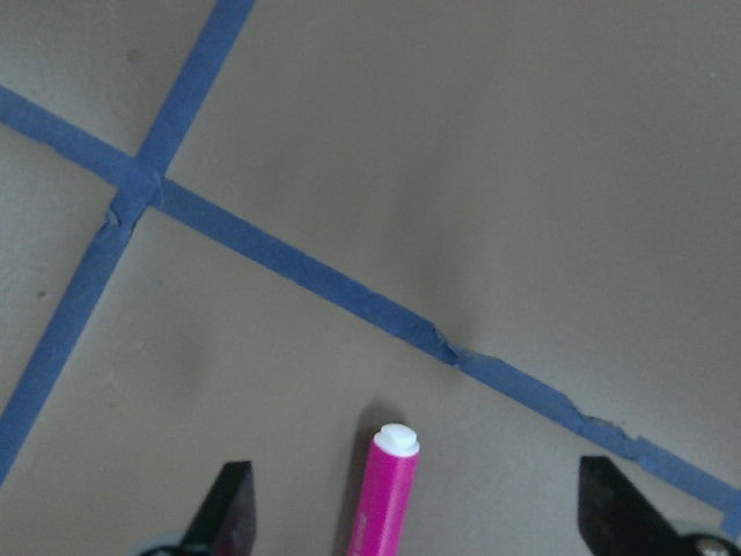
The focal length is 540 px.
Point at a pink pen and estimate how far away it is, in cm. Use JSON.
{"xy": [395, 446], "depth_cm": 17.7}
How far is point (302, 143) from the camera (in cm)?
17.1
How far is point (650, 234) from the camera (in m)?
0.183
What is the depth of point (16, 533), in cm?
17.9
